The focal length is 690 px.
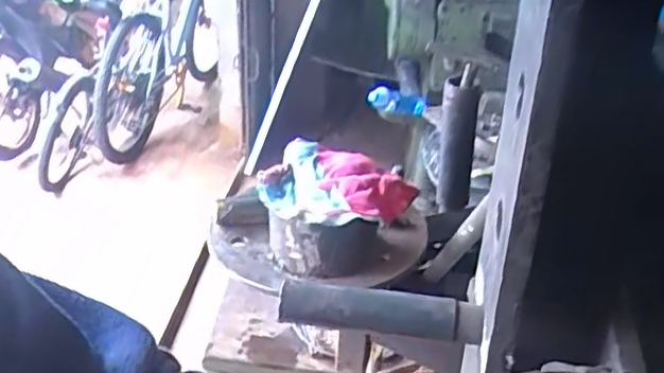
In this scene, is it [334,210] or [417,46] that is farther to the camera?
[417,46]

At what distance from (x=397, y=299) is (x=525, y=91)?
0.19 m

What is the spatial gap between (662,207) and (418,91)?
1.75 meters

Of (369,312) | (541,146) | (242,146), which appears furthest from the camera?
(242,146)

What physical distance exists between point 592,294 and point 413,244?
18.7 centimetres

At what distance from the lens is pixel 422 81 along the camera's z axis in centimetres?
227.5

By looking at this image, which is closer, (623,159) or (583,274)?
(623,159)

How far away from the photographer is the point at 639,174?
592 mm

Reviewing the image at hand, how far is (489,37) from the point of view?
8.720ft

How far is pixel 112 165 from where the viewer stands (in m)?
2.82

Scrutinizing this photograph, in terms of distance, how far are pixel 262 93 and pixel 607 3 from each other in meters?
2.41

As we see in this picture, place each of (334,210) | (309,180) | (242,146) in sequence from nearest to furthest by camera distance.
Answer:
1. (334,210)
2. (309,180)
3. (242,146)

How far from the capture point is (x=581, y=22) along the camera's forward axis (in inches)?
16.59

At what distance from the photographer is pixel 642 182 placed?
23.66 inches

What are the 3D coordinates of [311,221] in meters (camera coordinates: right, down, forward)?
(-0.019, 0.033, 0.650)

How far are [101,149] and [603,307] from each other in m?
2.46

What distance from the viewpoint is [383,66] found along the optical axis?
2560 millimetres

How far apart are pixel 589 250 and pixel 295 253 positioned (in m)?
0.28

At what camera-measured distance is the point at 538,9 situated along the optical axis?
524 mm

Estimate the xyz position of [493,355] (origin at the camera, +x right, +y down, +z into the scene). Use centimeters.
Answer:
(11.6, 12.1, 49.9)

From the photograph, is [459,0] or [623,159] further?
[459,0]

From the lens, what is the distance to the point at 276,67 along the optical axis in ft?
8.92

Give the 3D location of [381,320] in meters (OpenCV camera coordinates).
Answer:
(0.038, 0.105, 0.541)
